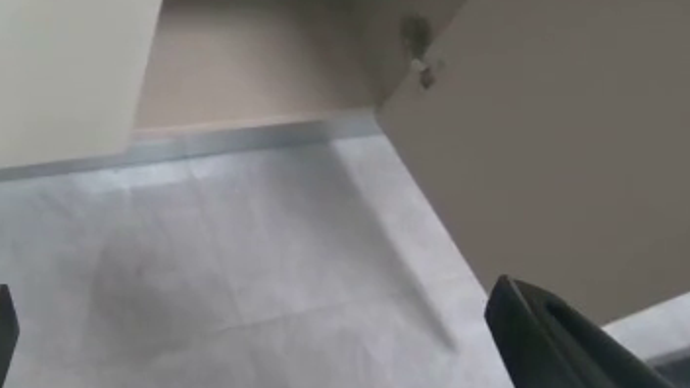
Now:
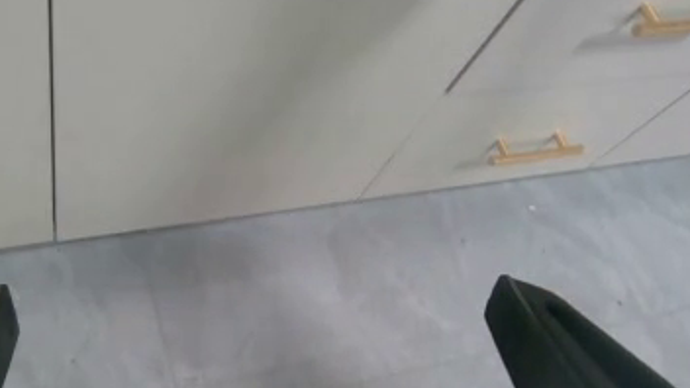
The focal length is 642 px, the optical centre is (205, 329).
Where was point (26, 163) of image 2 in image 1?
[127, 64]
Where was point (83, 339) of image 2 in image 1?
[143, 253]
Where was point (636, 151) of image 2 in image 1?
hidden
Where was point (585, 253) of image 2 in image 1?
hidden
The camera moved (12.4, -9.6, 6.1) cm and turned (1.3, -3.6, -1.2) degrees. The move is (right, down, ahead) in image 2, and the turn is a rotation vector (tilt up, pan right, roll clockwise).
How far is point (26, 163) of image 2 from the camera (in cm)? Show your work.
Same point in image 1: (127, 64)
Lens distortion: small
Without the rotation = (127, 64) rotated by (-1.3, 3.6, 1.2) degrees = (174, 81)
Disparity in x = 174 - 26 = 148 px
Pixels from centre = 174 - 205 = -31 px
Depth = (focal length * move right - pixels from centre * move ahead) / disparity = (642 * 12.4 - (-31) * 6.1) / 148 = (7960.8 - (-189.1)) / 148 = 8149.9 / 148 = 55.1 cm
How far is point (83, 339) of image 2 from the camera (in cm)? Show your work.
Same point in image 1: (143, 253)
Lens distortion: small
Without the rotation = (143, 253) rotated by (-1.3, 3.6, 1.2) degrees = (185, 267)
Disparity in x = 185 - 83 = 102 px
Pixels from centre = 185 - 205 = -20 px
Depth = (focal length * move right - pixels from centre * move ahead) / disparity = (642 * 12.4 - (-20) * 6.1) / 102 = (7960.8 - (-122)) / 102 = 8082.8 / 102 = 79.2 cm
